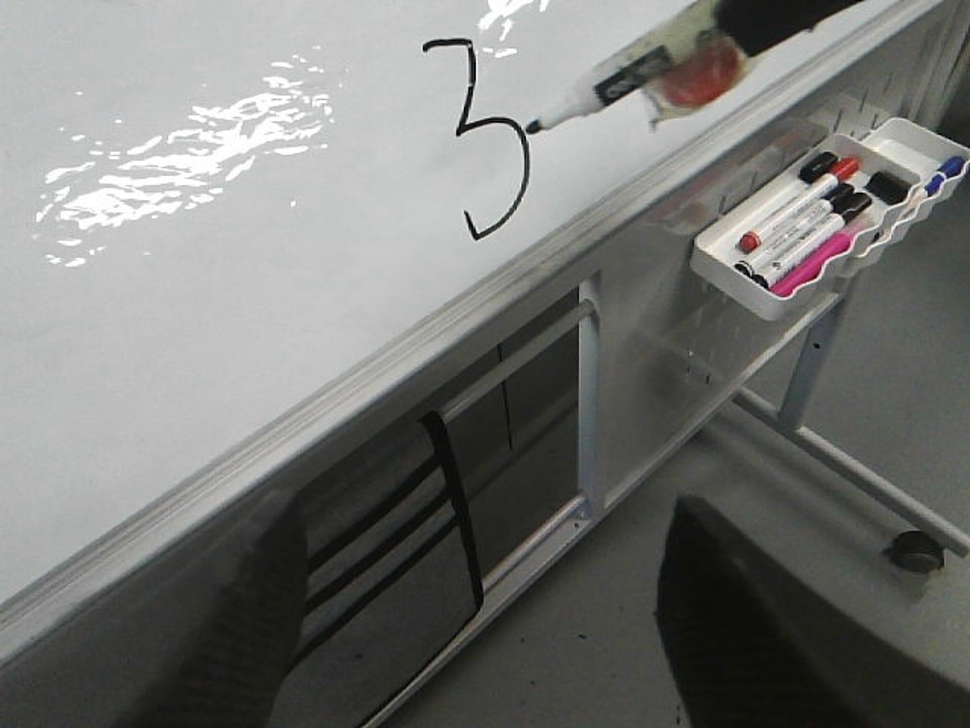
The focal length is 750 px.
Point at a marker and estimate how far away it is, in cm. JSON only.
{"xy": [623, 85], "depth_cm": 25.3}
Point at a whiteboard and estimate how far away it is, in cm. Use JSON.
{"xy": [226, 272], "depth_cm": 30.1}
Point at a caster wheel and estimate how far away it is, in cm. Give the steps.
Position in the image: (913, 549)
Edges: (907, 571), (926, 534)
Apparent size = √((926 - 907)² + (571 - 534)²) = 42 px
Actual size ≈ 6.3 cm
Distance from the camera = focal length · actual size / apparent size = 750 · 6.3 / 42 = 112.5 cm
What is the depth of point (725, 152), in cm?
42.7
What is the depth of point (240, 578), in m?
0.086
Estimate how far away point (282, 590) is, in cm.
10.0
